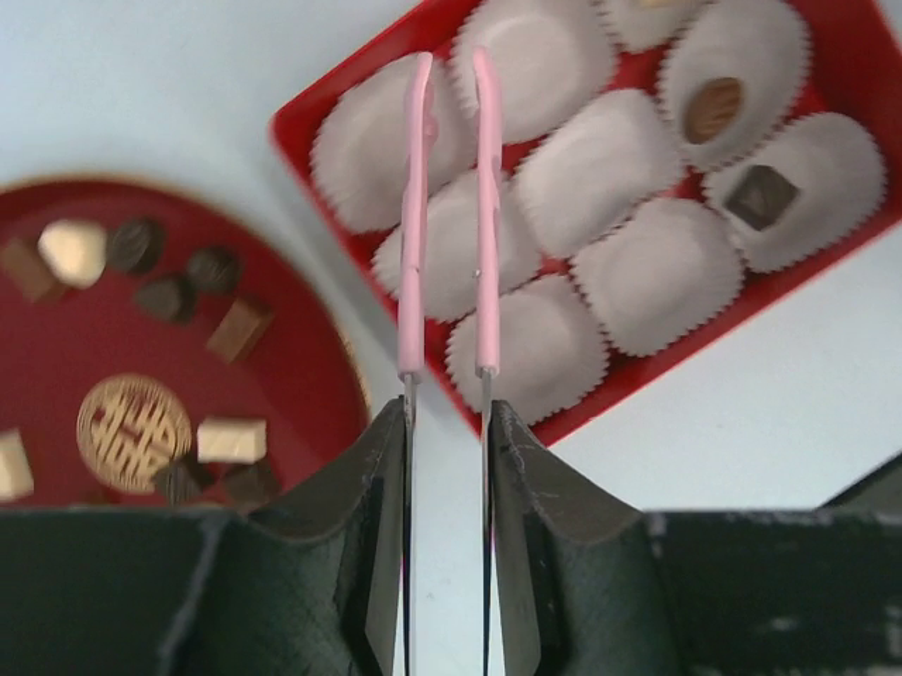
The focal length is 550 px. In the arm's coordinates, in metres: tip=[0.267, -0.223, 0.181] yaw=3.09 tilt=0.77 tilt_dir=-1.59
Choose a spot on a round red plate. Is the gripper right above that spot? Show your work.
Round red plate: pixel (71, 344)
Spot straight below the gripper: (461, 344)
Gap right in the image ≈ -0.231 m
Gap up in the image ≈ -0.002 m
Image right, in the arm's axes = (cos(yaw), sin(yaw)) = (cos(3.09), sin(3.09)) = (-0.999, 0.052)
Image up, in the arm's axes = (-sin(yaw), cos(yaw)) = (-0.052, -0.999)
Move = gap right * image right + gap up * image up = -0.231 * (-0.999, 0.052) + (-0.002) * (-0.052, -0.999) = (0.231, -0.010) m
Goal = tip + move = (0.267, -0.223) + (0.231, -0.010) = (0.498, -0.233) m
Length of the move = sqrt(0.231^2 + (-0.010)^2) = 0.231 m
Lined up (within 0.02 m)? 0.231 >= 0.02, so no
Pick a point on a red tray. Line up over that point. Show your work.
Red tray: pixel (856, 78)
Spot straight below the gripper: (461, 344)
Gap right in the image ≈ 0.188 m
Gap up in the image ≈ 0.129 m
Image right, in the arm's axes = (cos(yaw), sin(yaw)) = (cos(3.09), sin(3.09)) = (-0.999, 0.052)
Image up, in the arm's axes = (-sin(yaw), cos(yaw)) = (-0.052, -0.999)
Move = gap right * image right + gap up * image up = 0.188 * (-0.999, 0.052) + 0.129 * (-0.052, -0.999) = (-0.195, -0.119) m
Goal = tip + move = (0.267, -0.223) + (-0.195, -0.119) = (0.072, -0.342) m
Length of the move = sqrt((-0.195)^2 + (-0.119)^2) = 0.228 m
Already lined up (within 0.02 m)? 0.228 >= 0.02, so no
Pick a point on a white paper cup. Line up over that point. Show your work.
White paper cup: pixel (612, 155)
Spot straight below the gripper: (461, 344)
Gap right in the image ≈ 0.080 m
Gap up in the image ≈ 0.099 m
Image right, in the arm's axes = (cos(yaw), sin(yaw)) = (cos(3.09), sin(3.09)) = (-0.999, 0.052)
Image up, in the arm's axes = (-sin(yaw), cos(yaw)) = (-0.052, -0.999)
Move = gap right * image right + gap up * image up = 0.080 * (-0.999, 0.052) + 0.099 * (-0.052, -0.999) = (-0.085, -0.095) m
Goal = tip + move = (0.267, -0.223) + (-0.085, -0.095) = (0.182, -0.318) m
Length of the move = sqrt((-0.085)^2 + (-0.095)^2) = 0.127 m
Already lined up (within 0.02 m)? 0.127 >= 0.02, so no
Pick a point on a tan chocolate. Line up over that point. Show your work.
Tan chocolate: pixel (715, 104)
Spot straight below the gripper: (461, 344)
Gap right in the image ≈ 0.132 m
Gap up in the image ≈ 0.124 m
Image right, in the arm's axes = (cos(yaw), sin(yaw)) = (cos(3.09), sin(3.09)) = (-0.999, 0.052)
Image up, in the arm's axes = (-sin(yaw), cos(yaw)) = (-0.052, -0.999)
Move = gap right * image right + gap up * image up = 0.132 * (-0.999, 0.052) + 0.124 * (-0.052, -0.999) = (-0.138, -0.117) m
Goal = tip + move = (0.267, -0.223) + (-0.138, -0.117) = (0.129, -0.340) m
Length of the move = sqrt((-0.138)^2 + (-0.117)^2) = 0.181 m
Already lined up (within 0.02 m)? 0.181 >= 0.02, so no
